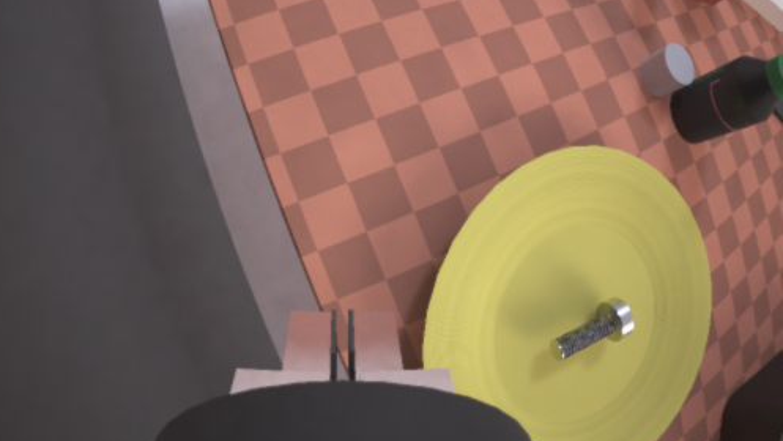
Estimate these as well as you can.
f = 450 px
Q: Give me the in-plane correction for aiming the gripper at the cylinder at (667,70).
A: Right by 25.7 cm, then up by 6.7 cm
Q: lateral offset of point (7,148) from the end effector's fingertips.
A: Left by 21.6 cm
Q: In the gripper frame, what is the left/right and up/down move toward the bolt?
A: Right by 17.6 cm, then down by 9.0 cm
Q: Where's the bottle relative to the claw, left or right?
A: Right
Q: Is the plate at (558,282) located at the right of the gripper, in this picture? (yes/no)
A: Yes
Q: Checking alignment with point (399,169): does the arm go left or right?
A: Right
